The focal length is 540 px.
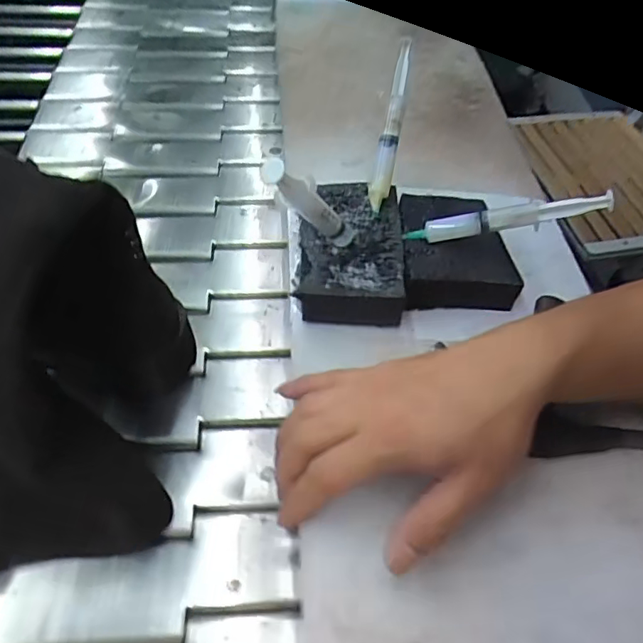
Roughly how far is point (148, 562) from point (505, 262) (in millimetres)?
328

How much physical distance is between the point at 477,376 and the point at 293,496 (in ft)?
0.413

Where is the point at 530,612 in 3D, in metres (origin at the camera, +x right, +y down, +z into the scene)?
(0.116, 0.161, 0.297)

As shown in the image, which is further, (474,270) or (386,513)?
(474,270)

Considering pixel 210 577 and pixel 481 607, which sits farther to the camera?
pixel 210 577

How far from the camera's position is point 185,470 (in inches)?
15.31

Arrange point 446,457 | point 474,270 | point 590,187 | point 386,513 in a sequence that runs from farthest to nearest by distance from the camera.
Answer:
point 590,187, point 474,270, point 386,513, point 446,457

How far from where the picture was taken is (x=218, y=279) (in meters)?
0.501

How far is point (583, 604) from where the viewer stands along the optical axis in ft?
0.989

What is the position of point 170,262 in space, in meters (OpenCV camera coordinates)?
(-0.144, -0.056, 0.510)

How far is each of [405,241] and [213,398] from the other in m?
0.195

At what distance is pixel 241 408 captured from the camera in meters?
0.418

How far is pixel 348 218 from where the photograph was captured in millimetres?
431

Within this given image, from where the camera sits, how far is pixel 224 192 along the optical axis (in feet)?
1.838

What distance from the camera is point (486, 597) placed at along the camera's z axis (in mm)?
299

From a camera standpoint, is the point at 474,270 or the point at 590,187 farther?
the point at 590,187

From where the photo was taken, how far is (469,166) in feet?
1.931

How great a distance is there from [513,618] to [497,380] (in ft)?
0.434

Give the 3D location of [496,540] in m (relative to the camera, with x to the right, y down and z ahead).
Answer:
(0.104, 0.130, 0.317)

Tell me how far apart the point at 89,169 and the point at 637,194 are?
852 millimetres

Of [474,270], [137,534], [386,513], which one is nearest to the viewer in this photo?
[386,513]

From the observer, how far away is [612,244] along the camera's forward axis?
86.7 cm

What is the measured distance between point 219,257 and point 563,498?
350 mm
